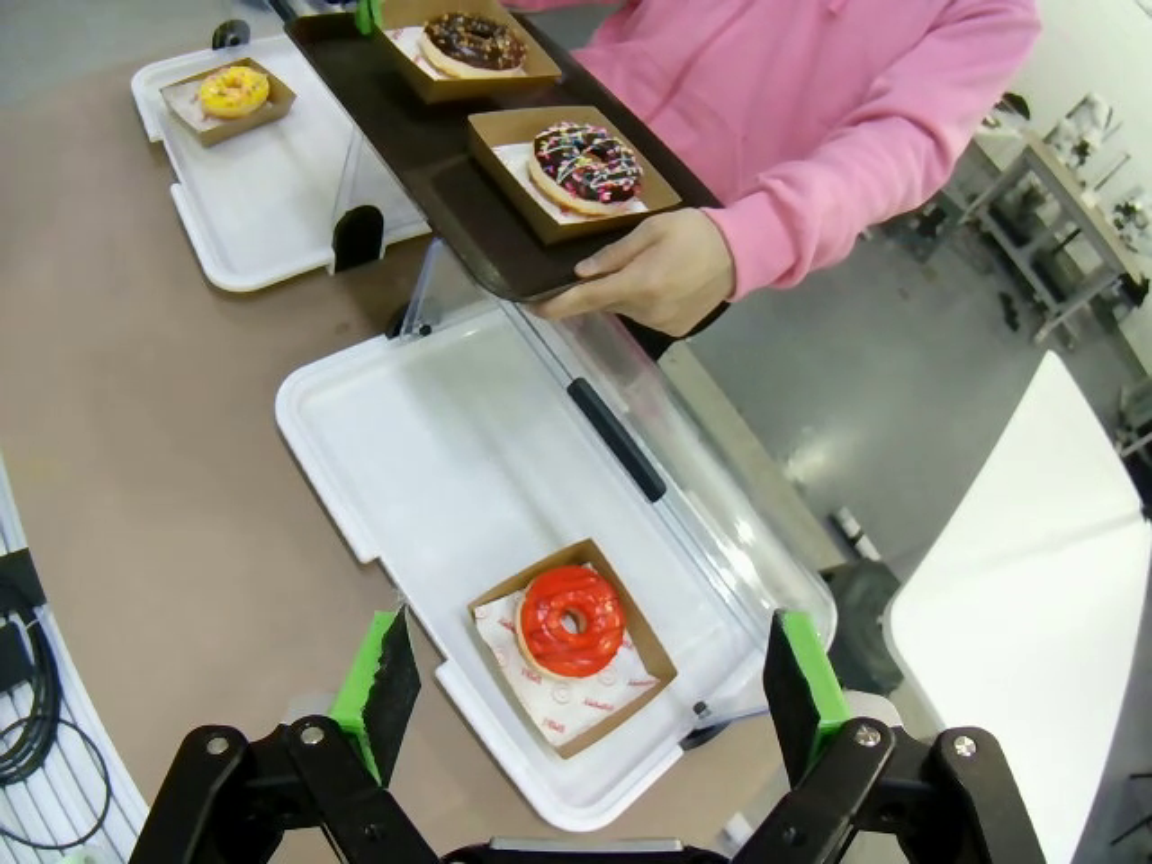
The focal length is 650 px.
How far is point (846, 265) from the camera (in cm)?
283.0
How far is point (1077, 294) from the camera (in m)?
3.513
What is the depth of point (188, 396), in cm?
50.9
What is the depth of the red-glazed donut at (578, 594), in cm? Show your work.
Real span ≈ 9.2 cm
Opposite edges: (570, 566), (570, 677)
Span in the image = 677 - 566 = 111 px
Distance = focal length * real span / span in the image = 650 * 9.2 / 111 = 53.9 cm
